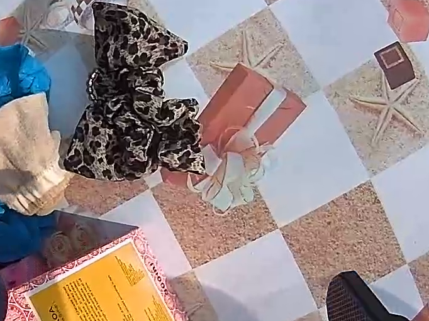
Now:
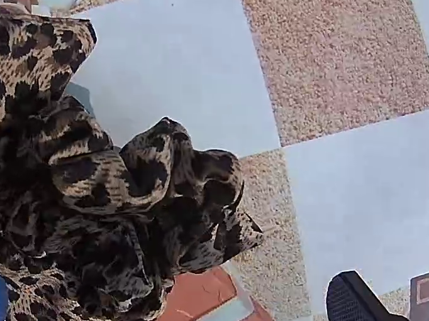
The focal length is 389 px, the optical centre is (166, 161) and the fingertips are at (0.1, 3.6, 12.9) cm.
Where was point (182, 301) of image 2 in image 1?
[244, 100]
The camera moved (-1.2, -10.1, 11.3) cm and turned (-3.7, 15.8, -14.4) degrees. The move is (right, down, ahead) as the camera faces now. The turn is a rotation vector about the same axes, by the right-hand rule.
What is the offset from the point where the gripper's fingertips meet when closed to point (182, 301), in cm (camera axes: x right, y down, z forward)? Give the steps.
In image 1: (244, 100)
Lens distortion: small
Corrected for the turn = (244, 100) rotated by (3.7, -15.8, 14.4) degrees = (153, 84)
Shift in y = 84 - 301 = -217 px
Pixels from centre = 84 - 161 = -77 px
Depth = (focal length * move down - pixels from centre * move ahead) / shift = (389 * (-10.1) - (-77) * 11.3) / (-217) = (-3928.9 - (-870.1)) / (-217) = -3058.8 / (-217) = 14.1 cm
Right of the camera: about 0.6 cm
Down from the camera: about 5.4 cm
From the fingertips = (right, down, depth) - fingertips = (0.6, 5.4, 14.1) - (0.1, 3.6, 12.9) = (0.5, 1.8, 1.2) cm
Between the fingers? no
